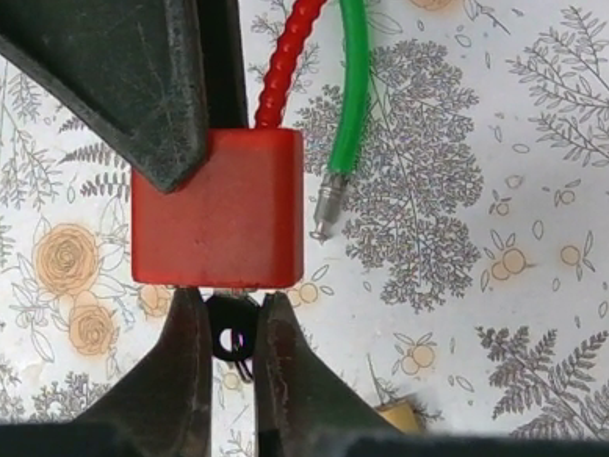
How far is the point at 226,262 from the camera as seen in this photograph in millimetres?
128

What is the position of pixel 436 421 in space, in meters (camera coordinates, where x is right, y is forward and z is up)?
(0.059, 0.316, -0.088)

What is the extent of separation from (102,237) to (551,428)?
23.7 centimetres

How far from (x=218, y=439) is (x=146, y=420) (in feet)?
0.033

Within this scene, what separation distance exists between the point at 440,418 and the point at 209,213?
0.732 ft

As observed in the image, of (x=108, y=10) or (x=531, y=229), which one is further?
(x=531, y=229)

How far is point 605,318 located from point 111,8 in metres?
0.264

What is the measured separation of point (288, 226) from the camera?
0.422 ft

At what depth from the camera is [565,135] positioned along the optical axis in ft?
1.054

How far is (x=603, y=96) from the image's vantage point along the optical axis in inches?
12.62

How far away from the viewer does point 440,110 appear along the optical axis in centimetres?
33.3

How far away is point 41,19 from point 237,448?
85mm

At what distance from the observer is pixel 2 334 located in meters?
0.361

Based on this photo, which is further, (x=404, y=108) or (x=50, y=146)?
(x=50, y=146)

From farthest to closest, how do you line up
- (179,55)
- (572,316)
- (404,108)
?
(404,108), (572,316), (179,55)

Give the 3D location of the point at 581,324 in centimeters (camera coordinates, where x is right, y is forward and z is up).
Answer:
(12.1, 31.1, -4.2)

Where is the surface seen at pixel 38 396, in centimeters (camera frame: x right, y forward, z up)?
(-14.4, 35.3, -9.1)

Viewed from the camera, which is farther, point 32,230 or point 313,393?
point 32,230

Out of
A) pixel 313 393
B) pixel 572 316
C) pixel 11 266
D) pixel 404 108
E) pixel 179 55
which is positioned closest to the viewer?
pixel 313 393

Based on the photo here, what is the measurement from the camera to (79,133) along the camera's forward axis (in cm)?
36.7

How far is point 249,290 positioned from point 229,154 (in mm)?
27

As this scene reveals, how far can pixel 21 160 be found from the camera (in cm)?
37.2

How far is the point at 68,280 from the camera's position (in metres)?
0.358
